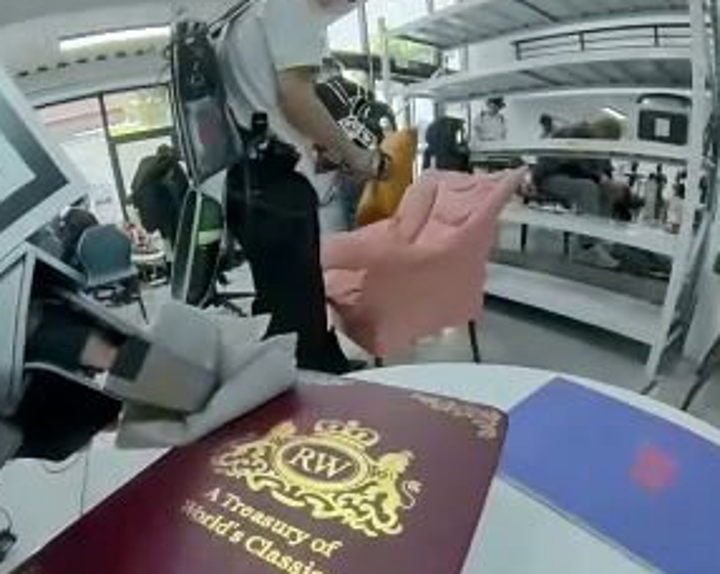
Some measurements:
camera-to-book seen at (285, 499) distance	13.8 cm.
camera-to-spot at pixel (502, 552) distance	15.1 cm.
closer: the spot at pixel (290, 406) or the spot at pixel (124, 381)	The spot at pixel (124, 381).
